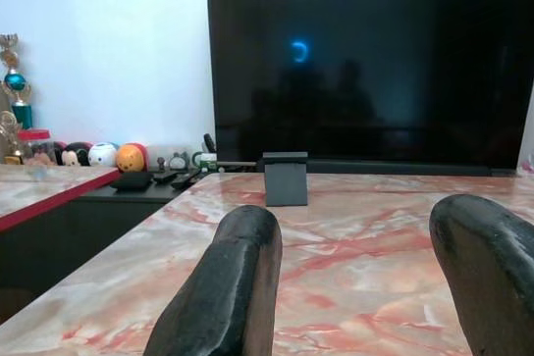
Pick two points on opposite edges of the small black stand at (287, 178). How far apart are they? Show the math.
Real span ≈ 6.6 cm
Endpoints: (265, 179), (307, 178)
Span in pixels = √((307 − 265)² + (179 − 178)²) = 42 px
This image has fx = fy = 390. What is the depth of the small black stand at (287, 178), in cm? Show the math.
Depth = focal length × real span ÷ span in pixels = 390 × 6.6 ÷ 42 = 61.3 cm
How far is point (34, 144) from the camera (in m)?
1.48
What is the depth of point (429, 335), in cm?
29.9
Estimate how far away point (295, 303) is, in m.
0.34
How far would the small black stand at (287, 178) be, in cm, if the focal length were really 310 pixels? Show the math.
Depth = focal length × real span ÷ span in pixels = 310 × 6.6 ÷ 42 = 48.7 cm
